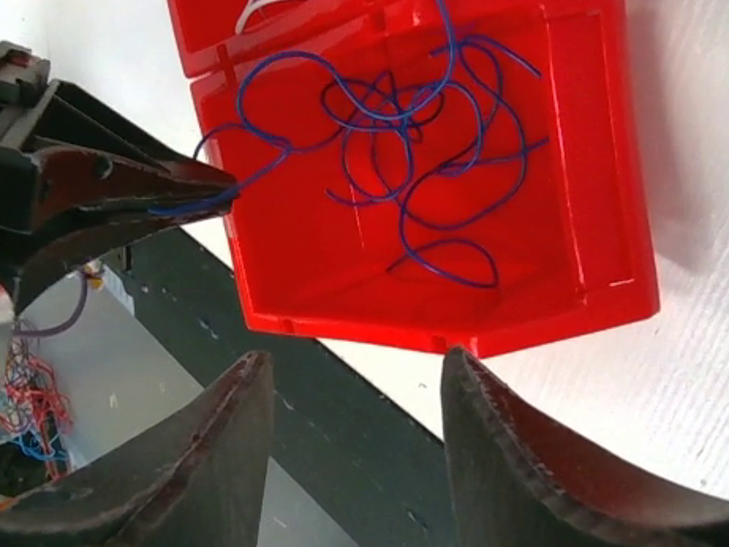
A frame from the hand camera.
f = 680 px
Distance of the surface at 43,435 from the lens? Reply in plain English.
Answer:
Estimated at 92.7 cm.
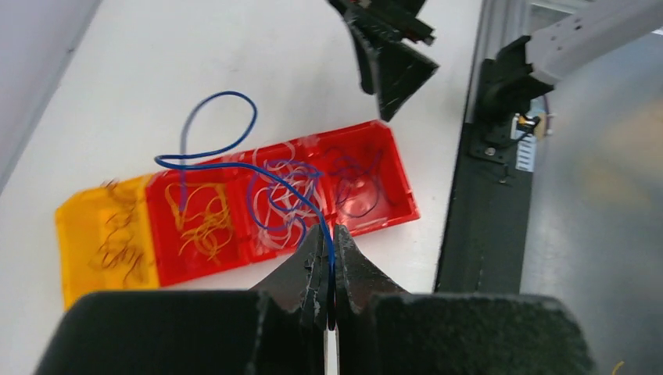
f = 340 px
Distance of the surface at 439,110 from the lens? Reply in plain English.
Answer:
Estimated at 60.3 cm.
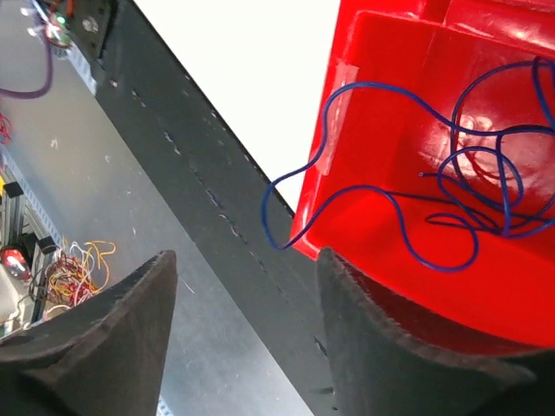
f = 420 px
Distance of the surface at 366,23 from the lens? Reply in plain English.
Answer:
Estimated at 14.9 cm.
